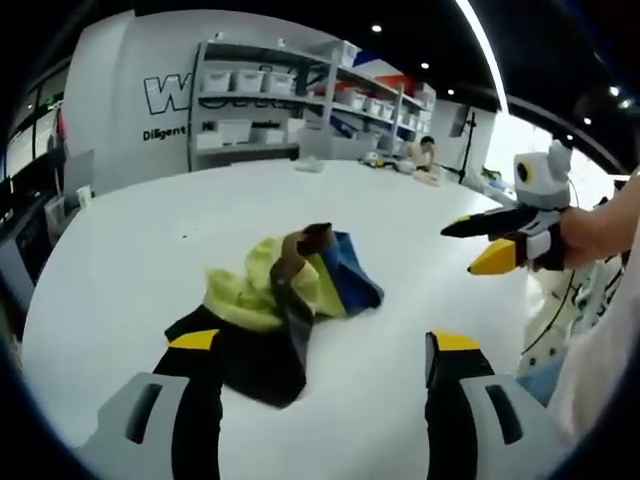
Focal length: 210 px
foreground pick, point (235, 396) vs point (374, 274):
Point (235, 396)
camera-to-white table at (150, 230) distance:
0.37 meters
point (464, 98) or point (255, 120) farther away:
Point (464, 98)
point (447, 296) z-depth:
0.32 meters
